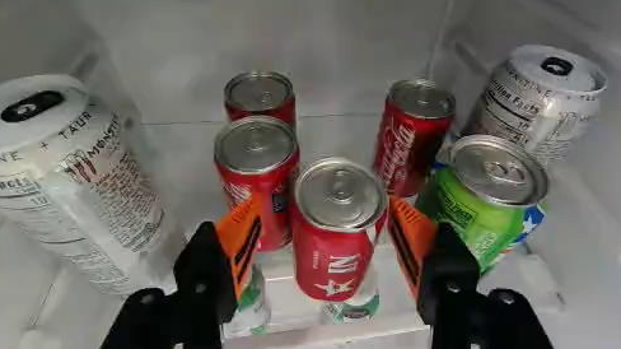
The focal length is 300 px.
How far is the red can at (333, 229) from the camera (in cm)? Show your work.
True size ≈ 4.9 cm
Opposite edges: (292, 225), (378, 234)
Size in pixels = sqrt((378 - 292)^2 + (234 - 225)^2) = 86 px
Depth = focal length * true size / size in pixels = 300 * 4.9 / 86 = 17.1 cm
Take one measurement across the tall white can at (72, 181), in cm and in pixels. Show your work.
True size ≈ 6.9 cm
Opposite edges: (28, 233), (123, 123)
Size in pixels = sqrt((123 - 28)^2 + (233 - 123)^2) = 145 px
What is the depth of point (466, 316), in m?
0.110
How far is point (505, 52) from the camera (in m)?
0.275
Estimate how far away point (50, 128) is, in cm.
12.9
